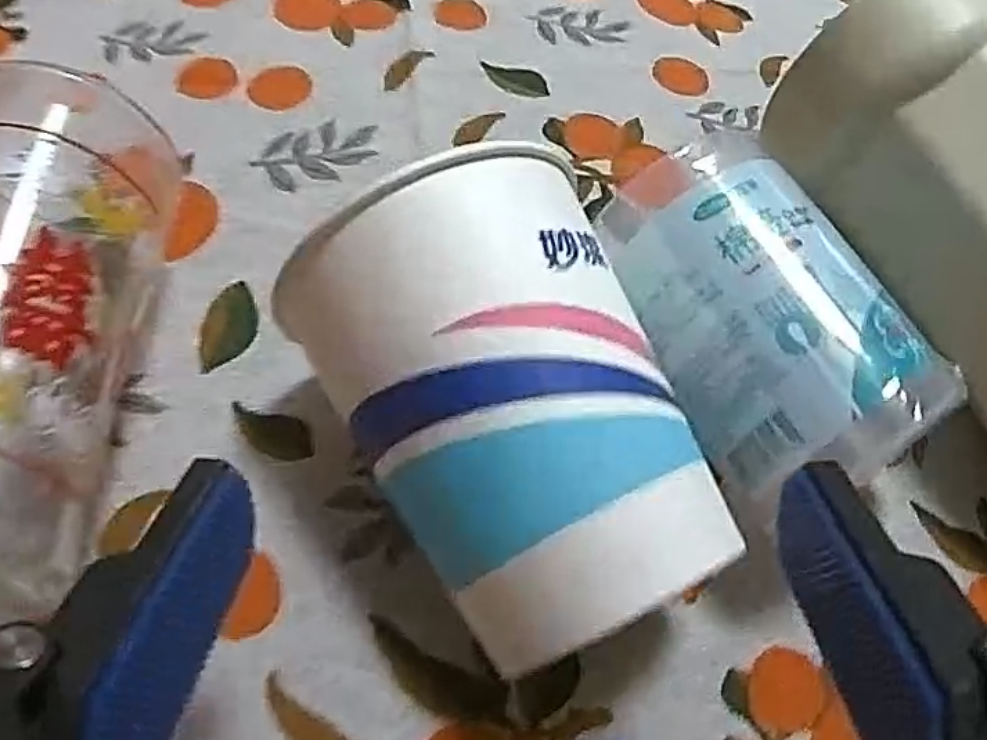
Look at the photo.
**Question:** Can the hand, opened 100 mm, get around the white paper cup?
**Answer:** yes

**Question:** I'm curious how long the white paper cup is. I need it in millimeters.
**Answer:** around 86 mm

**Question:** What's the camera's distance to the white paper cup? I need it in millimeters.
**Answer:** It's roughly 140 mm from the lens.

